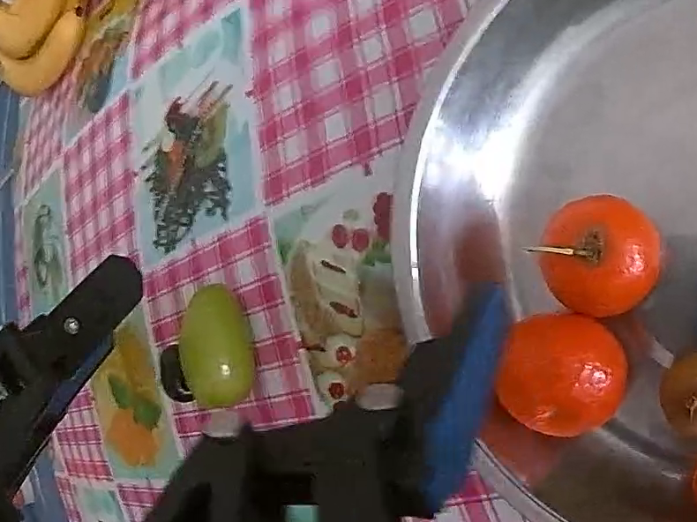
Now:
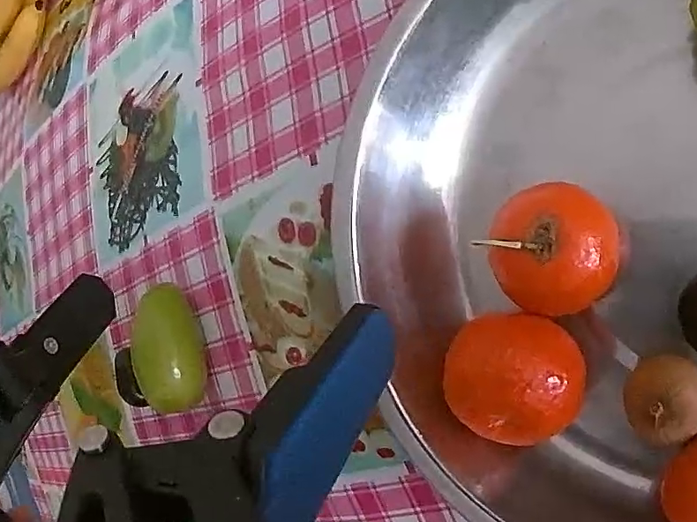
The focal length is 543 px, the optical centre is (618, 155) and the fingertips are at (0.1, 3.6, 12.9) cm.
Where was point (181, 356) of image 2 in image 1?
[231, 354]
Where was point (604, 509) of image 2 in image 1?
[641, 497]
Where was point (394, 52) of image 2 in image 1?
[452, 71]
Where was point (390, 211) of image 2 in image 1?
[447, 219]
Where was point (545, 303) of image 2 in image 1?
[593, 305]
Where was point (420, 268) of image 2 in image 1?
[474, 272]
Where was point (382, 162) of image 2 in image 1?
[439, 173]
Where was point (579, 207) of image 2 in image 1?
[623, 218]
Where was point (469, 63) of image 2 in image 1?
[521, 82]
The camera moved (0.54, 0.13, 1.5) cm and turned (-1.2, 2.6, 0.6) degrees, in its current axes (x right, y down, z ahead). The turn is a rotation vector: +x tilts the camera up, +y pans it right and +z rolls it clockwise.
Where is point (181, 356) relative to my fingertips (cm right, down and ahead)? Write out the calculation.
Match in image 1: (231, 354)
Lens distortion: too large to triangulate
Depth ≈ 15.4 cm
Right of the camera ≈ -17.6 cm
Down from the camera ≈ 8.1 cm
From the fingertips = (right, down, depth) - fingertips = (-17.6, 8.1, 15.4) - (0.1, 3.6, 12.9) = (-17.7, 4.5, 2.5) cm
Would closing now pinch that exact spot? no
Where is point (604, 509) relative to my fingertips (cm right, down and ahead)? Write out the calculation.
Match in image 1: (641, 497)
Lens distortion: large, but it has little effect on this depth
Corrected for the turn = (641, 497) rotated by (1.2, -2.6, -0.6) degrees = (620, 481)
Disparity in y = 481 - 509 = -28 px
Pixels from centre = 481 - 155 = 326 px
Depth = (focal length * move down - pixels from centre * move ahead) / disparity = (543 * 0.13 - 326 * 1.5) / (-28) = (70.59 - 489) / (-28) = -418.41 / (-28) = 14.9 cm
Right of the camera ≈ -0.5 cm
Down from the camera ≈ 11.5 cm
From the fingertips = (right, down, depth) - fingertips = (-0.5, 11.5, 14.9) - (0.1, 3.6, 12.9) = (-0.6, 7.9, 2.0) cm
Would closing now pinch that exact spot? no
